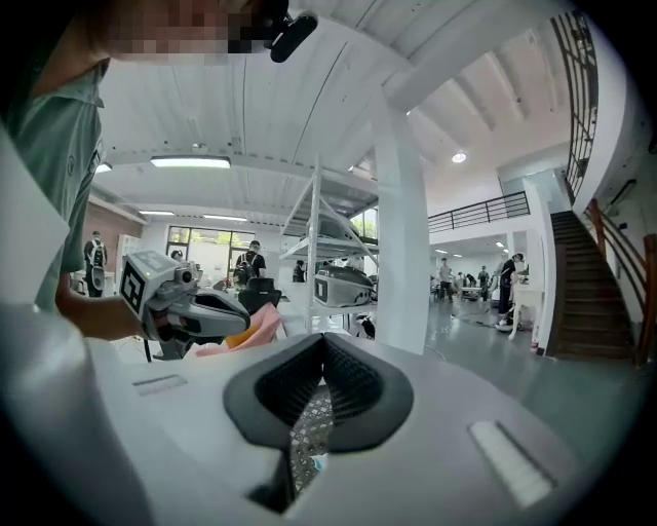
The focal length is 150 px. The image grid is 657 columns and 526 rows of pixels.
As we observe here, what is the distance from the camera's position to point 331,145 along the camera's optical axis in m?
1.875

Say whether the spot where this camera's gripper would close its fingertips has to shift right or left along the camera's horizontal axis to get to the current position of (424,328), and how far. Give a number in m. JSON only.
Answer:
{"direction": "right", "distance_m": 0.637}

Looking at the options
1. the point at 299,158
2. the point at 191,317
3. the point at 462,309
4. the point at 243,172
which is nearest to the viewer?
the point at 191,317

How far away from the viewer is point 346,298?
100.0 centimetres

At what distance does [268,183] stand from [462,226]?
6227mm

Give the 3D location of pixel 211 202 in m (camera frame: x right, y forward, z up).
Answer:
(-3.082, 3.530, 1.542)

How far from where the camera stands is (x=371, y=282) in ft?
3.660

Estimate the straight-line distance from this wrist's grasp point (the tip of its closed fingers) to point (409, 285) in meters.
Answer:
0.843

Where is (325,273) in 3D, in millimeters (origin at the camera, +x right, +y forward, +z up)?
(4, 1055, -98)

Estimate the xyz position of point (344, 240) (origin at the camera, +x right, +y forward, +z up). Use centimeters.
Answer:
(12.5, 100.8, 12.3)

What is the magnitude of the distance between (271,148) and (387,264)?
2.261m

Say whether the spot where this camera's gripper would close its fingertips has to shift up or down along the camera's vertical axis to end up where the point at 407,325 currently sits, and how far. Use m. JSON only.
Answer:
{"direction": "down", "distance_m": 0.319}

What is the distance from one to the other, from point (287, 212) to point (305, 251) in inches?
121.54

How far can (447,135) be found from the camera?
9.296 feet

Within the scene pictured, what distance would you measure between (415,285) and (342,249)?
2.180 feet

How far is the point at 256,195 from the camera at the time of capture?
3.442m

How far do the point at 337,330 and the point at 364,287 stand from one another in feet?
2.698

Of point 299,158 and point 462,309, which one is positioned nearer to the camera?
point 299,158

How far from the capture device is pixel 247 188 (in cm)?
308.2

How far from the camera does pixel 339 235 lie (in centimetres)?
108.9

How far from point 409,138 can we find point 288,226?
176.7cm

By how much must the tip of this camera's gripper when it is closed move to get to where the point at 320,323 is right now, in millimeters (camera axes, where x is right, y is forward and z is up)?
(-49, 1743, -740)

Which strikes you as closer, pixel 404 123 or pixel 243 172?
pixel 404 123

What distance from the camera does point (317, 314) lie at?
88.8 centimetres

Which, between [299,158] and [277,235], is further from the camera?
[277,235]

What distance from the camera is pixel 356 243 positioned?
1027 mm

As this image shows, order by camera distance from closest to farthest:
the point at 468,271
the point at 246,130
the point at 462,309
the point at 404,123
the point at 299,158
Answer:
the point at 404,123
the point at 246,130
the point at 299,158
the point at 462,309
the point at 468,271
